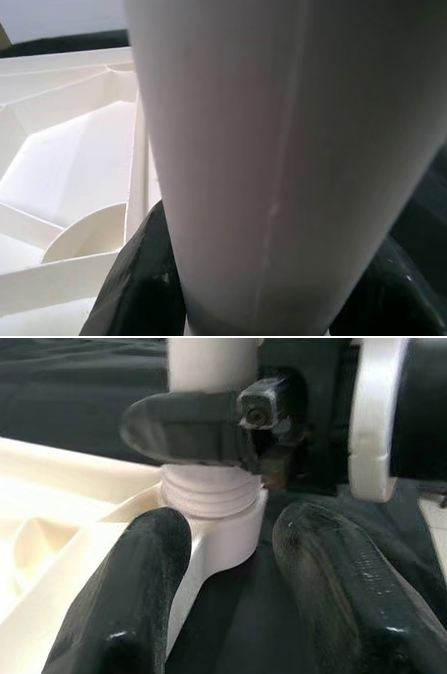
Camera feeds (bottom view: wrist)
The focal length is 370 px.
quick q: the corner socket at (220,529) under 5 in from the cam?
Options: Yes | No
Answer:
No
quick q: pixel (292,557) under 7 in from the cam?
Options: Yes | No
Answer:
Yes
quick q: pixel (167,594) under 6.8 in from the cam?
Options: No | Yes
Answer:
Yes
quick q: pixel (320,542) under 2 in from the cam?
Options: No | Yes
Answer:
No
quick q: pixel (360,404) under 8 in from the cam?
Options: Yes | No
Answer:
Yes
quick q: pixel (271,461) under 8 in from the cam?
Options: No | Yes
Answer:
Yes
